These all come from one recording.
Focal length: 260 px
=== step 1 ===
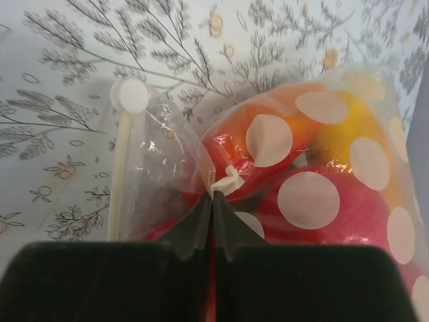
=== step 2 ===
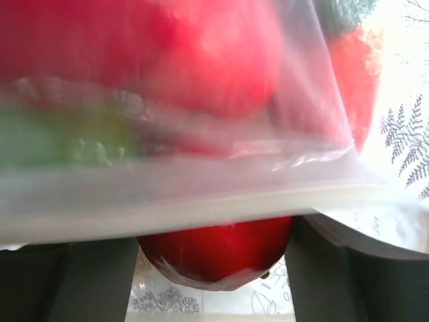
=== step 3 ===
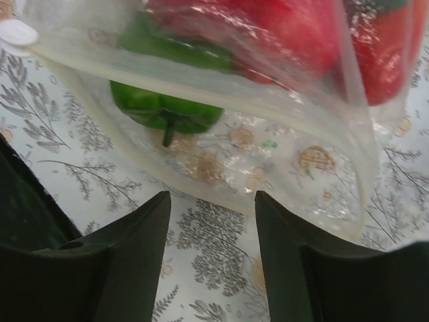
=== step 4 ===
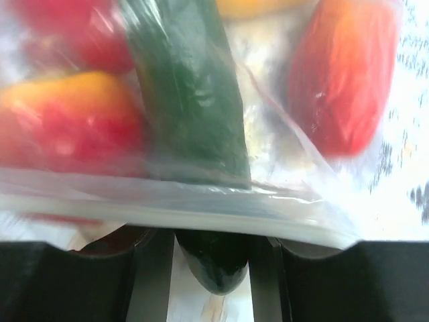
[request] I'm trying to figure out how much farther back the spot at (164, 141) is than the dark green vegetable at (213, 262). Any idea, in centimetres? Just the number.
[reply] 4.4
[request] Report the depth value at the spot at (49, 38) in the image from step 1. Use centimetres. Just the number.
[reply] 12.7
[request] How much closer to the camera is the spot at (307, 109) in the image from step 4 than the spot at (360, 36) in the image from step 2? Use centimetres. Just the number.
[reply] 3.2
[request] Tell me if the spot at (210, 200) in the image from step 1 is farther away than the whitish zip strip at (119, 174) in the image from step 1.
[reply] No
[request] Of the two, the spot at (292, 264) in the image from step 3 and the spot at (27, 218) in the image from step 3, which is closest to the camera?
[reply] spot at (292, 264) in the image from step 3
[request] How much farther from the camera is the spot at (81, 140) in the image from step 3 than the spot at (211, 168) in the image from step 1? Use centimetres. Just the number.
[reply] 7.1
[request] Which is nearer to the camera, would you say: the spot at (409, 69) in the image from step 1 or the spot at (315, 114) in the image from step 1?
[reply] spot at (315, 114) in the image from step 1
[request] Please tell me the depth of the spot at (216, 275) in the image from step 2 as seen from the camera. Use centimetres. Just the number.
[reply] 10.4
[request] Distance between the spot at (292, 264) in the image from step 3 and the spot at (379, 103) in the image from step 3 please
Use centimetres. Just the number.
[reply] 13.5
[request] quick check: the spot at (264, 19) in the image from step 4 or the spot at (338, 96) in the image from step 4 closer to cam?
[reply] spot at (338, 96) in the image from step 4
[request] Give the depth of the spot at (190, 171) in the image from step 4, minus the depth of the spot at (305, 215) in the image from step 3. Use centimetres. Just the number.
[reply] -5.4
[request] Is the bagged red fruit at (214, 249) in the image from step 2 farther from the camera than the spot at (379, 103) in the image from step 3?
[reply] No
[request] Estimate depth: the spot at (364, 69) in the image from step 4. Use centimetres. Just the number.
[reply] 14.4
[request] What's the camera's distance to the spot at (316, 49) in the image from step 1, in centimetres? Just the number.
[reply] 23.0
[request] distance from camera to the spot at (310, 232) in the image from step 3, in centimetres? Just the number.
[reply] 8.7
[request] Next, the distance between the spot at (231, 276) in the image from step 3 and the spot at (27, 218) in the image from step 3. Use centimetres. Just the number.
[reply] 17.9
